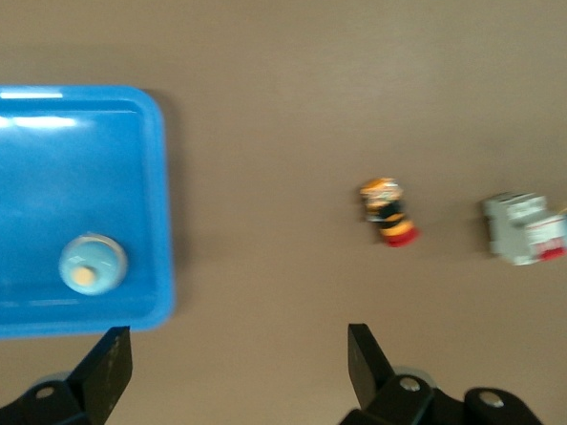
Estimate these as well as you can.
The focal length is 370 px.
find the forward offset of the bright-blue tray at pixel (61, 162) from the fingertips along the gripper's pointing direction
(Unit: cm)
Around 23.9 centimetres to go.
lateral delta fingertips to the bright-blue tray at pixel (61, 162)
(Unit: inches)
I'd say 8.0 inches to the left.
